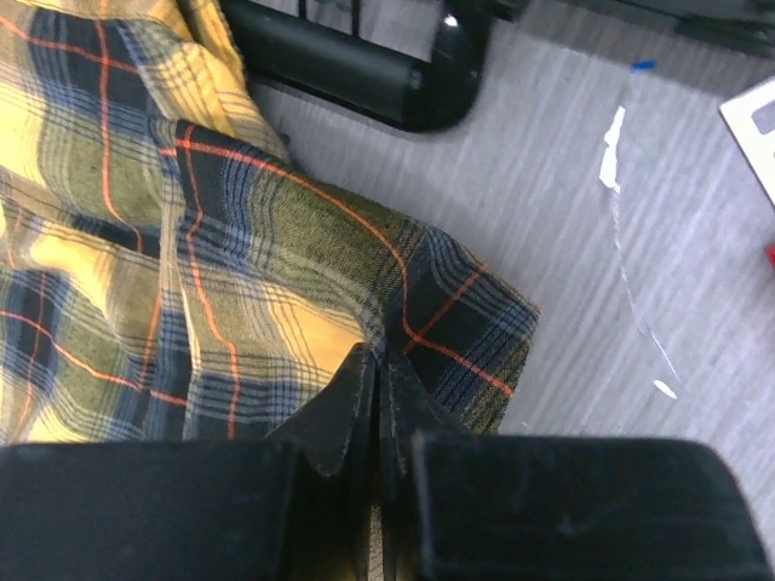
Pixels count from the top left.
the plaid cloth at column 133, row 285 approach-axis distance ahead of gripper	84 mm
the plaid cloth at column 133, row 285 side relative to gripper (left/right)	Left
